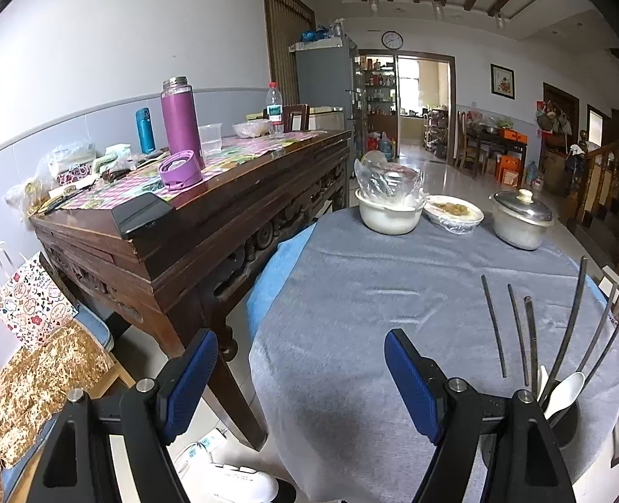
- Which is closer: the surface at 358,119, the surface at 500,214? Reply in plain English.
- For the surface at 358,119 versus the surface at 500,214, closer to the camera is the surface at 500,214.
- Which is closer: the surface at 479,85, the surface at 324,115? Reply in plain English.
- For the surface at 479,85 versus the surface at 324,115, closer to the camera is the surface at 324,115.
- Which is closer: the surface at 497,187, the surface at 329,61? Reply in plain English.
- For the surface at 497,187 versus the surface at 329,61, closer to the camera is the surface at 329,61.
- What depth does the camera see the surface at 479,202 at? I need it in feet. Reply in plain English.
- The camera is separated from the surface at 479,202 by 8.2 ft.
